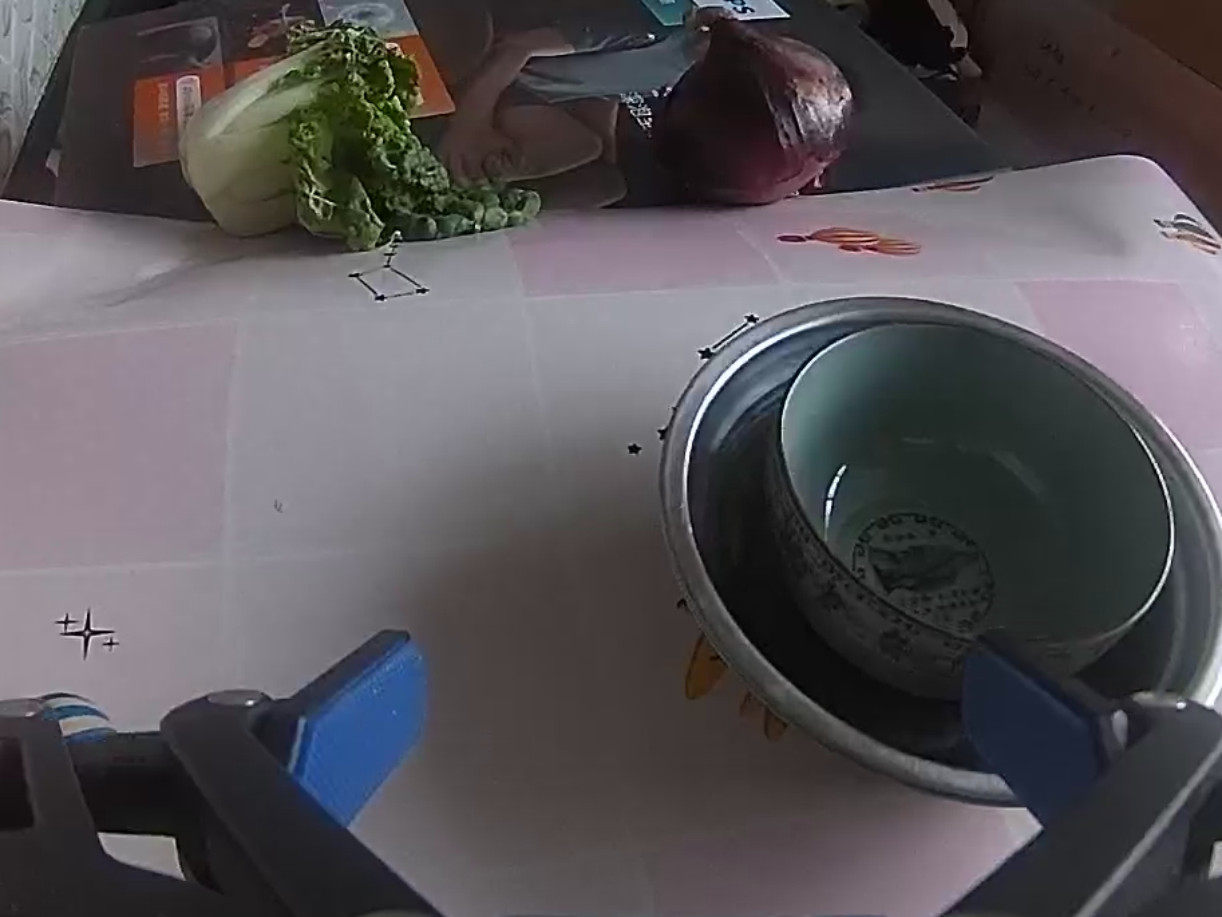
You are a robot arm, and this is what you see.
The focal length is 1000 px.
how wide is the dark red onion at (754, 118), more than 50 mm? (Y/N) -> Y
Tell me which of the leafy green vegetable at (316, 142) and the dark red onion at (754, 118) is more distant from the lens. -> the dark red onion
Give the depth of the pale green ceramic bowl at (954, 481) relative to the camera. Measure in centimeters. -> 29.7 cm
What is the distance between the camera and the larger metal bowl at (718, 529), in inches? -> 10.0 in
